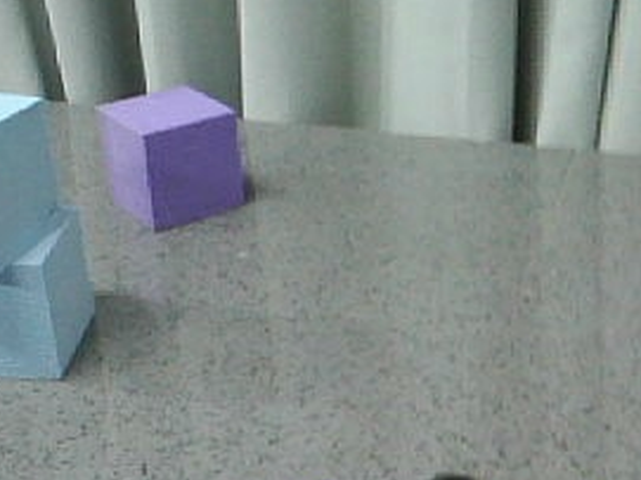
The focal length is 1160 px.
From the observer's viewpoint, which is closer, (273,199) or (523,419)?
(523,419)

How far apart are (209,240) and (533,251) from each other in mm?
183

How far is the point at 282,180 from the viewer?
736 millimetres

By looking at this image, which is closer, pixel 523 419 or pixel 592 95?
pixel 523 419

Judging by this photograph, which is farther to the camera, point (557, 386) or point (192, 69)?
point (192, 69)

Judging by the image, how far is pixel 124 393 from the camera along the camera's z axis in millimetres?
529

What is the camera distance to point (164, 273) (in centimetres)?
63.3

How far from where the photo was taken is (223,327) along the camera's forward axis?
1.890 feet

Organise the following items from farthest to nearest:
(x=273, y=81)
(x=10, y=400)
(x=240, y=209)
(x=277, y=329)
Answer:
(x=273, y=81), (x=240, y=209), (x=277, y=329), (x=10, y=400)

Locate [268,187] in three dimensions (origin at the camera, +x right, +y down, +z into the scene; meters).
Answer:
(-0.032, -0.032, 0.726)

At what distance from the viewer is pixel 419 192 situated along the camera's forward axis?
2.329 feet

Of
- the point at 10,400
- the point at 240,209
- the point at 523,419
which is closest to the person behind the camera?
the point at 523,419

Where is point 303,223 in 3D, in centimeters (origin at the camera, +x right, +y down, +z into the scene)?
(-0.9, -1.0, 68.0)

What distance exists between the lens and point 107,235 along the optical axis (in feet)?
2.221

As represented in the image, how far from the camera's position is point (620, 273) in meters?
0.610

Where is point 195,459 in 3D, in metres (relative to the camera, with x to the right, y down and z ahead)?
(-0.051, 0.090, 0.481)

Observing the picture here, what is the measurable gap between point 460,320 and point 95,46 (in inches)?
16.83

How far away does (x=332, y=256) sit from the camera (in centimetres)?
64.1

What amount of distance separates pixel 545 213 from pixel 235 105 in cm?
30.1

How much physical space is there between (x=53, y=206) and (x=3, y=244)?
4.2 cm

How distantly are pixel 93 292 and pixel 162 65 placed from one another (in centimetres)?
29.1

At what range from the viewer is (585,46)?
0.735 m
